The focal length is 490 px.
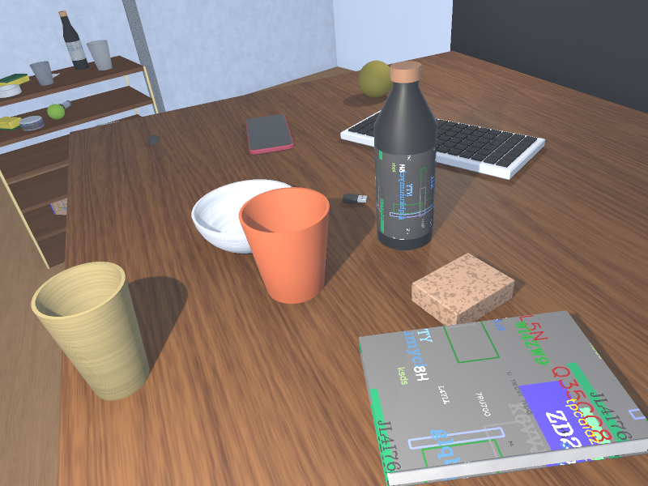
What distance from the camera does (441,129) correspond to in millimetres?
820

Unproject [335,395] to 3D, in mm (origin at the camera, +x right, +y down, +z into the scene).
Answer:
(10, 129, 416)

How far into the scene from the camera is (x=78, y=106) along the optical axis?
220.4cm

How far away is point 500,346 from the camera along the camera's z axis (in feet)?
1.37

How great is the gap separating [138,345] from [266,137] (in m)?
0.53

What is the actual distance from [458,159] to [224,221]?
352mm

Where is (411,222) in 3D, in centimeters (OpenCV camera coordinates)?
(9.8, -2.3, 55.5)

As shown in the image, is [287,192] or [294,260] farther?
[287,192]

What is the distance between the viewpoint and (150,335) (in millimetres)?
496

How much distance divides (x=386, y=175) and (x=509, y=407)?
0.27m

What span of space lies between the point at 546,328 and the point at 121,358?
0.36 metres

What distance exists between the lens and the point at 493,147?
2.438 feet

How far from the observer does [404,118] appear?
0.50m

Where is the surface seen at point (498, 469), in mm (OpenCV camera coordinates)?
(123, 160, 348)

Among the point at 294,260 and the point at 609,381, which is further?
the point at 294,260

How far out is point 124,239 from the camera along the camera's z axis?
0.65m

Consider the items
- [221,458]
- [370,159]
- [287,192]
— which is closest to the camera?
[221,458]

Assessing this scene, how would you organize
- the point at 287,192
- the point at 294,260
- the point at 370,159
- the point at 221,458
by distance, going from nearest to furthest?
the point at 221,458
the point at 294,260
the point at 287,192
the point at 370,159

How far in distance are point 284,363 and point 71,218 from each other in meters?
0.44

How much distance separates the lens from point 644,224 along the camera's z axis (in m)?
0.58

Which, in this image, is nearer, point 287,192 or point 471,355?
point 471,355

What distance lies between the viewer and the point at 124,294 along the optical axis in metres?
0.39

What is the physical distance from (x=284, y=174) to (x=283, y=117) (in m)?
0.23
